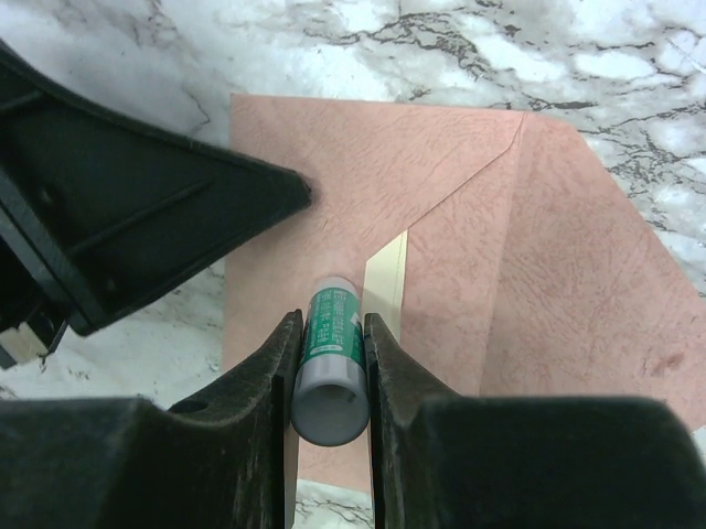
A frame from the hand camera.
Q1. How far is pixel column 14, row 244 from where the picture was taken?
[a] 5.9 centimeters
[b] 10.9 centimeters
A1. b

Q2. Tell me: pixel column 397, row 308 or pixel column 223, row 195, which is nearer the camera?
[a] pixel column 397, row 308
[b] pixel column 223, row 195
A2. b

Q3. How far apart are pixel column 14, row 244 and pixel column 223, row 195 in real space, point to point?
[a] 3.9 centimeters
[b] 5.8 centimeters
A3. b

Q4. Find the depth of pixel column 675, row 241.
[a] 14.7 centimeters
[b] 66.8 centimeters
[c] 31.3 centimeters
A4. a

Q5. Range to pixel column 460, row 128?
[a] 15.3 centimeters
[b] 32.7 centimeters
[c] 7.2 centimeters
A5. a

